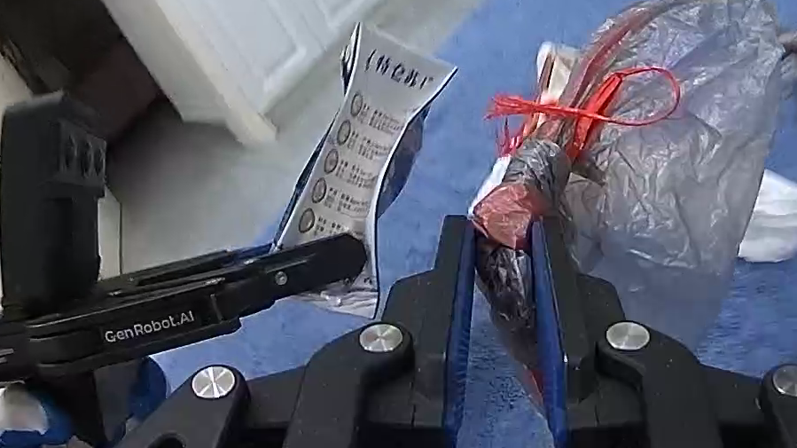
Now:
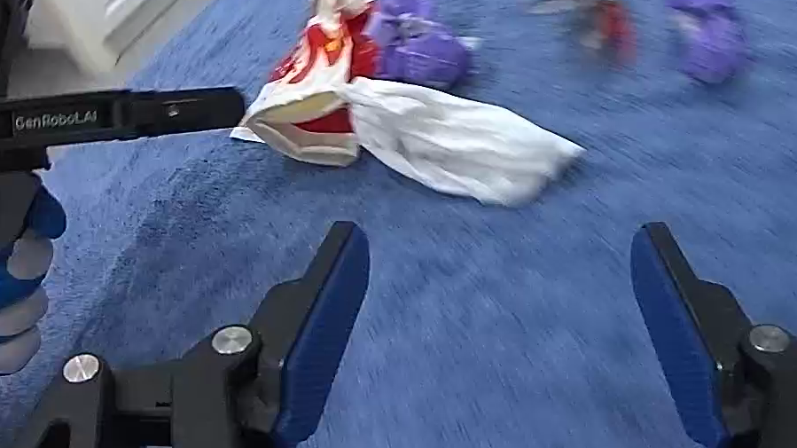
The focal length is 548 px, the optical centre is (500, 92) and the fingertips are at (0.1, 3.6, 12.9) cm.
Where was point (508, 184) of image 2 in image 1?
[776, 242]
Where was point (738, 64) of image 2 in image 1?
out of view
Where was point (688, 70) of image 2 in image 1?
out of view
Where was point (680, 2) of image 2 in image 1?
out of view
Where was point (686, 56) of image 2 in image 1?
out of view
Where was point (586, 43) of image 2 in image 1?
out of view
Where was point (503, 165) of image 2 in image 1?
[770, 225]
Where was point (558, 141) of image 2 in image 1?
out of view
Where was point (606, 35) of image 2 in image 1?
out of view
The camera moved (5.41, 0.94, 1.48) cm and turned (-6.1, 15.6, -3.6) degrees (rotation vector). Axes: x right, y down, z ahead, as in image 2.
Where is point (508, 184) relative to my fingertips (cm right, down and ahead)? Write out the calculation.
Same point in image 1: (776, 242)
Lens distortion: too large to triangulate
Depth by eye ≈ 23.9 cm
Right of the camera = (x - centre x) · depth / focal length = (508 - 500) · 23.9 / 548 = 0.3 cm
Down from the camera = (y - centre y) · depth / focal length = (184 - 92) · 23.9 / 548 = 4.0 cm
From the fingertips = (right, down, depth) - fingertips = (0.3, 4.0, 23.9) - (0.1, 3.6, 12.9) = (0.2, 0.4, 11.0) cm
Between the fingers? no
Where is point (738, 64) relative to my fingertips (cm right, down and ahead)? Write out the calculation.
Same point in image 1: out of view, so can't triangulate
Depth by eye ≈ 25.7 cm
Right of the camera ≈ 12.0 cm
Down from the camera ≈ -1.4 cm
From the fingertips = (right, down, depth) - fingertips = (12.0, -1.4, 25.7) - (0.1, 3.6, 12.9) = (11.9, -5.0, 12.8) cm
Between the fingers? no
